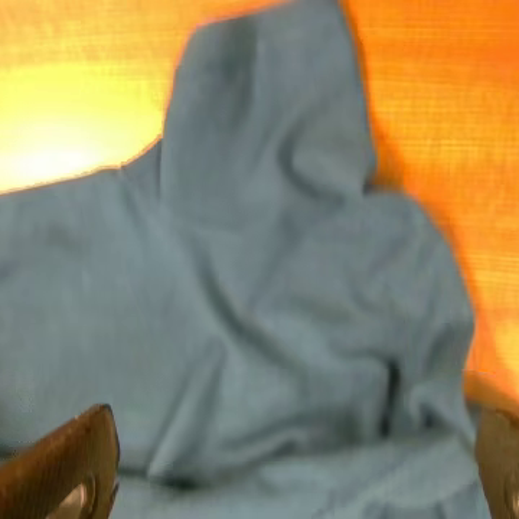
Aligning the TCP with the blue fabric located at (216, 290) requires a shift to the left.
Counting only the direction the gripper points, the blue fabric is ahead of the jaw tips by 8.5 inches.
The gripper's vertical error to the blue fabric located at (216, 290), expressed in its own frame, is 3.3 inches down.
